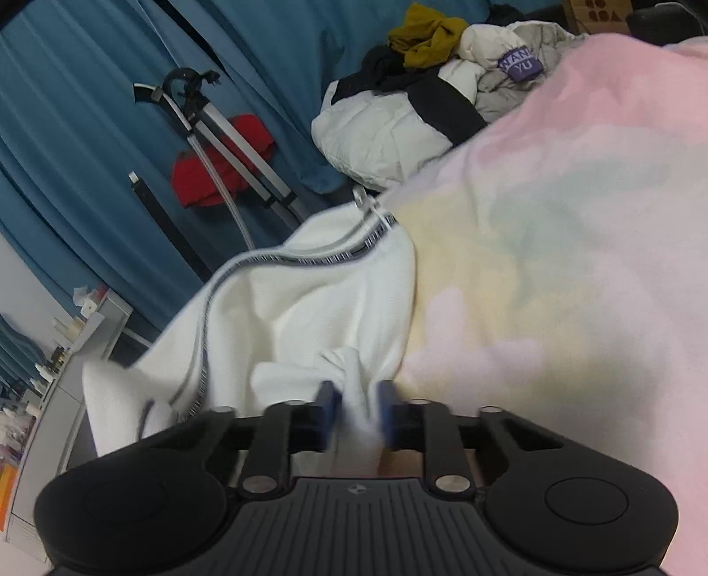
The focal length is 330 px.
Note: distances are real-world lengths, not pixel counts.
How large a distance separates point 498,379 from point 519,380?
0.037 feet

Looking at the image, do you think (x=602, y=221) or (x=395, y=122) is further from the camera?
(x=395, y=122)

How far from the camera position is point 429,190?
10.27 inches

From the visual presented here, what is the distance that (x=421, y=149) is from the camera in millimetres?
652

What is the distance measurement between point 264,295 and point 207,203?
1112 millimetres

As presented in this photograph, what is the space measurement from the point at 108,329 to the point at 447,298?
1459 millimetres

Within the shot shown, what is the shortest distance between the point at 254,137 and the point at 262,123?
66 mm

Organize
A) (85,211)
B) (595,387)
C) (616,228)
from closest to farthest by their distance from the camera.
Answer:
(595,387) → (616,228) → (85,211)

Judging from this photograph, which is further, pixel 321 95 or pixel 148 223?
pixel 148 223

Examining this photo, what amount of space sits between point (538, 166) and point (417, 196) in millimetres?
105

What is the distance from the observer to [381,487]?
0.205 feet

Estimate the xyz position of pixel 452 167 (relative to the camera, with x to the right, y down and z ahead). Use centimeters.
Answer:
(8.0, -12.3, 26.1)

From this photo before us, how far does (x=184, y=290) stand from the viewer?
1397 millimetres

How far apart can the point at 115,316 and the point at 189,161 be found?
763 mm

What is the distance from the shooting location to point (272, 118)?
104.1cm

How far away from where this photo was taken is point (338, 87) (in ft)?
3.069

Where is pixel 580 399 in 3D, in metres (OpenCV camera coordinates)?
(0.096, 0.039, 0.119)

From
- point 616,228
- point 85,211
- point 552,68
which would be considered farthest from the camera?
point 85,211

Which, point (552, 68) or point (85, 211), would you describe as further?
point (85, 211)

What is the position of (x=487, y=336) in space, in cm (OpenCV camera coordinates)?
(6.6, 1.3, 16.3)

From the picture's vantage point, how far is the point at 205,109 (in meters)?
0.781

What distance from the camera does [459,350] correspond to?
0.170 meters

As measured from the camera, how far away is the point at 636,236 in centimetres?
13.0
